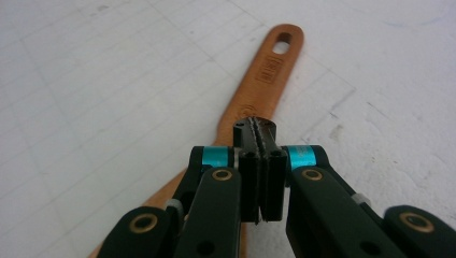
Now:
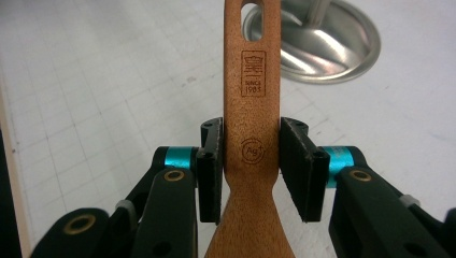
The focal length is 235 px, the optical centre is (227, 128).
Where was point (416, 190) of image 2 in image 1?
[369, 81]
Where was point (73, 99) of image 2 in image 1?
out of view
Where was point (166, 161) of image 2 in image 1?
on the gripper
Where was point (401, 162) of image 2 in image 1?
[350, 55]
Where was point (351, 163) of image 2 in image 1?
on the gripper
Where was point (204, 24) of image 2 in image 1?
out of view
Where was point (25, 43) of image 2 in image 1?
out of view
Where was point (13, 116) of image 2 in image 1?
out of view
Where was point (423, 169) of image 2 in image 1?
[376, 58]
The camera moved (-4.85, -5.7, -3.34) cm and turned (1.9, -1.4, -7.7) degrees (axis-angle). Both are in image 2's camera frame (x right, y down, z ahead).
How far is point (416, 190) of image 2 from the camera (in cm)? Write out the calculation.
Match in image 1: (369, 81)
Lens distortion: small
Without the rotation = (369, 81) rotated by (-1.9, 1.4, 7.7) degrees = (381, 108)
Parallax in y = 108 - 190 = -82 px
Pixels from centre = 108 - 128 = -20 px
Depth = (focal length · move down - pixels from centre · move ahead) / parallax = (235 · (-5.7) - (-20) · (-3.34)) / (-82) = (-1339.5 - 66.8) / (-82) = -1406.3 / (-82) = 17.1 cm
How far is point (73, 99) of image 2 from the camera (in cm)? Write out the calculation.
Match in image 1: out of view, so can't triangulate
Estimated depth ≈ 22.0 cm
